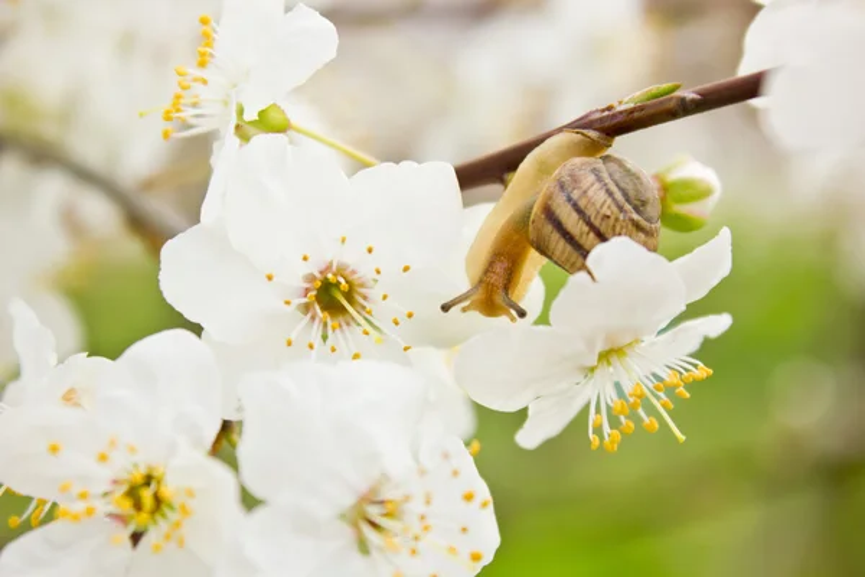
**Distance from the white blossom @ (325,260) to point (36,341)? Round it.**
Roughly 2 cm

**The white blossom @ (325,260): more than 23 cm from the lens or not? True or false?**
False

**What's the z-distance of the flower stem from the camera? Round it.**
Roughly 10 cm

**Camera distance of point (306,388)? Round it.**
Roughly 8 cm

